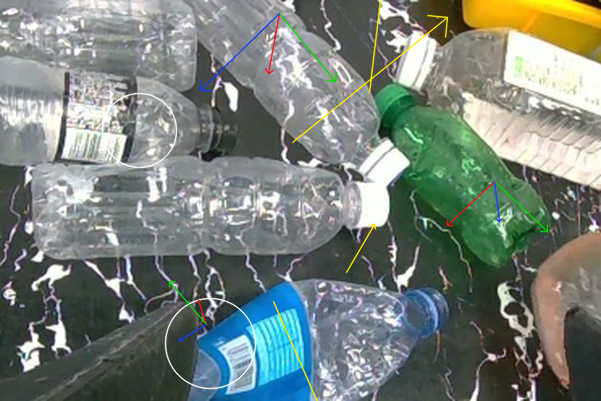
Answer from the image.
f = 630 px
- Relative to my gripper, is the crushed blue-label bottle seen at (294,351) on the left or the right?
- Left
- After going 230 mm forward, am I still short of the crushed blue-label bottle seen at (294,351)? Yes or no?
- No
